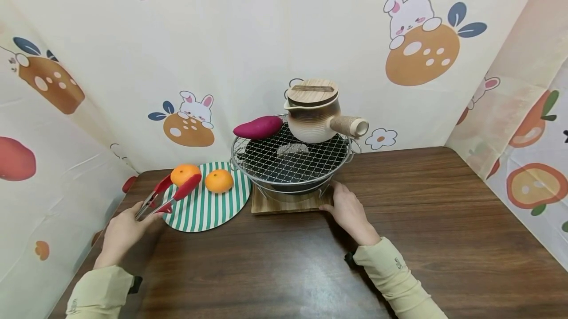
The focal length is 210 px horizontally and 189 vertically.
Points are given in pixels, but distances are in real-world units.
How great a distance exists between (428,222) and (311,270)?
29.4cm

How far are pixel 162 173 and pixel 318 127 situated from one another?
22.82 inches

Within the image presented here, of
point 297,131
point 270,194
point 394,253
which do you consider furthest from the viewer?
point 270,194

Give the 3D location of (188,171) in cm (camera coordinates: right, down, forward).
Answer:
(-25.0, 3.3, 53.9)

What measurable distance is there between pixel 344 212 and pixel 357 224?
36 mm

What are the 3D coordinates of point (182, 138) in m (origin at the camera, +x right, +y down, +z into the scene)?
(-0.282, -0.065, 0.571)

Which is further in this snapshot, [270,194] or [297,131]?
[270,194]

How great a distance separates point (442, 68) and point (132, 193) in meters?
0.879

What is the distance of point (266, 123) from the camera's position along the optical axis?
0.454m

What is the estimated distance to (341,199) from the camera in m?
0.435

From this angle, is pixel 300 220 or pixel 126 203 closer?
pixel 300 220

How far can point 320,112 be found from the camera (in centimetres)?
40.1

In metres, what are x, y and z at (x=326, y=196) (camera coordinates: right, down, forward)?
(0.106, 0.102, 0.513)

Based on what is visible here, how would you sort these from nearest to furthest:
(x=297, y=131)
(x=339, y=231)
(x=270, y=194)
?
(x=297, y=131), (x=339, y=231), (x=270, y=194)

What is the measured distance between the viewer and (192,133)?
0.559m

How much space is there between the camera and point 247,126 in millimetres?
455

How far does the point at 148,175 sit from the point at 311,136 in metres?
0.571

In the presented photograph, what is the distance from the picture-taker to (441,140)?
0.622 m

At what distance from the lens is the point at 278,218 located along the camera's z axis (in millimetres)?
514

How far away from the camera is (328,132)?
1.353 feet

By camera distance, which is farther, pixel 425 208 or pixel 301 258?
pixel 425 208

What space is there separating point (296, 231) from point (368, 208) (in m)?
0.191

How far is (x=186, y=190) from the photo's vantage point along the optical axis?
1.669 ft
